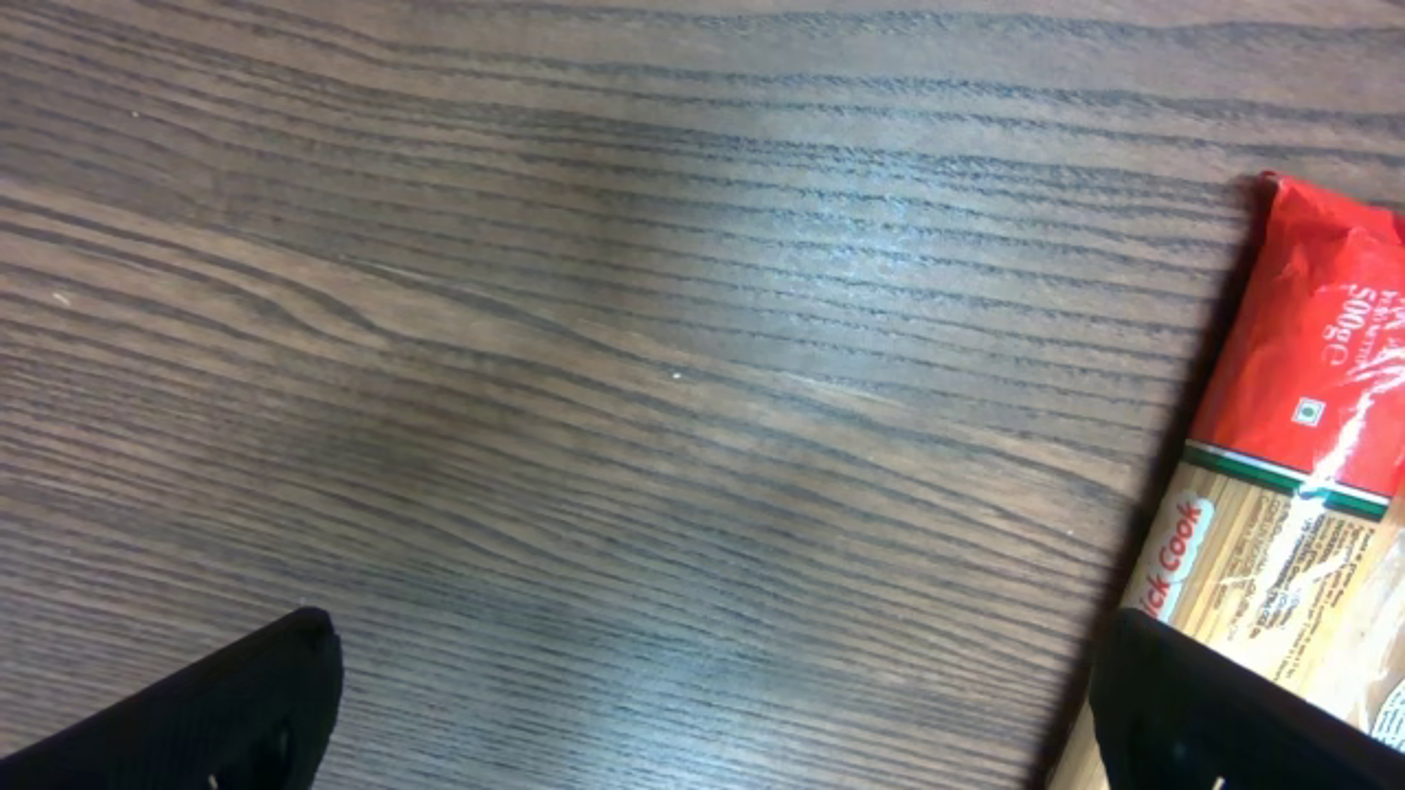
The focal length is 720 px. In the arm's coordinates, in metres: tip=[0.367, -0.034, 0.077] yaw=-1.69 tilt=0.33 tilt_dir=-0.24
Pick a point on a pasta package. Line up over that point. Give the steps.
Pasta package: pixel (1269, 567)
Going straight down, the gripper lands at: (688, 487)
Error right in the image ≈ 0.137 m
Error up in the image ≈ -0.014 m
Image right, in the arm's axes = (cos(yaw), sin(yaw)) = (cos(-1.69), sin(-1.69)) = (-0.119, -0.993)
Image up, in the arm's axes = (-sin(yaw), cos(yaw)) = (0.993, -0.119)
Move = error right * image right + error up * image up = 0.137 * (-0.119, -0.993) + (-0.014) * (0.993, -0.119) = (-0.030, -0.134) m
Goal = tip + move = (0.367, -0.034) + (-0.030, -0.134) = (0.337, -0.168) m
Length of the move = sqrt((-0.030)^2 + (-0.134)^2) = 0.137 m
Lined up before the move (within 0.02 m)? 0.137 >= 0.02, so no
